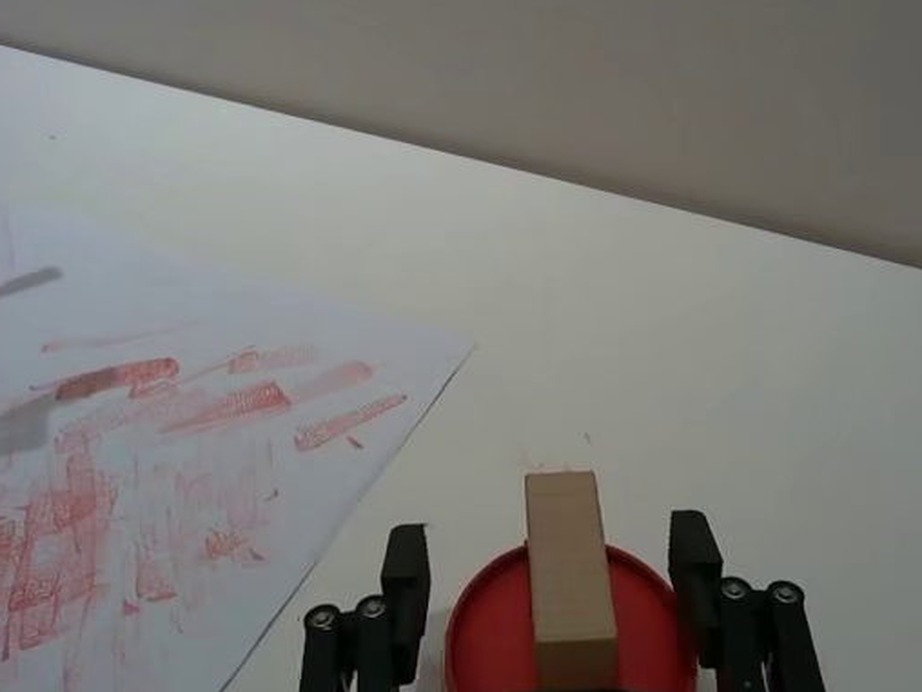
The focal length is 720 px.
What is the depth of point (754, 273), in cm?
31.8
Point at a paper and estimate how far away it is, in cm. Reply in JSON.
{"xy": [135, 489], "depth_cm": 22.4}
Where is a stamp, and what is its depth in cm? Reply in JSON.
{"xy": [567, 605], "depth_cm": 14.4}
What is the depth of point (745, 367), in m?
0.275
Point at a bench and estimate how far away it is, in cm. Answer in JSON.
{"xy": [786, 380], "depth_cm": 27.1}
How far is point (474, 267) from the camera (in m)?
0.316
